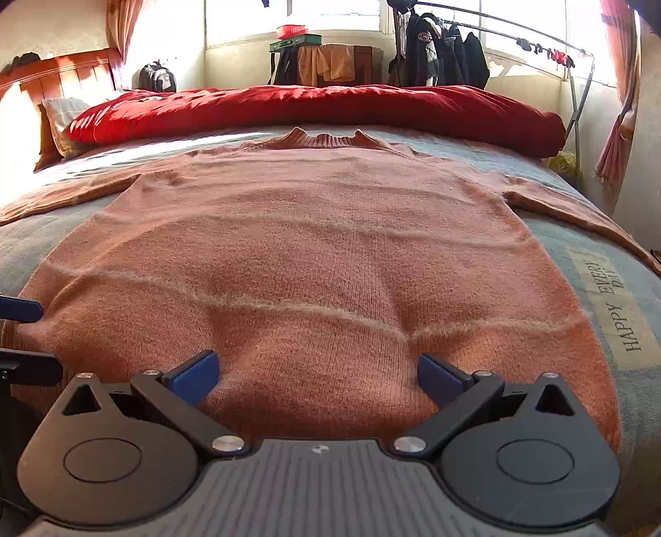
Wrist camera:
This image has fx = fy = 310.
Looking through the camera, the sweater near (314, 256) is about 20.8 cm away.
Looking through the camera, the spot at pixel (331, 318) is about 16.7 cm away.
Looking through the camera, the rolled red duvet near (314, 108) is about 71.6 cm away.
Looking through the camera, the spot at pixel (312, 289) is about 18.4 cm away.
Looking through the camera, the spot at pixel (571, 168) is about 151.9 cm away.
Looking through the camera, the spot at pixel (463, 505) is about 3.8 cm away.
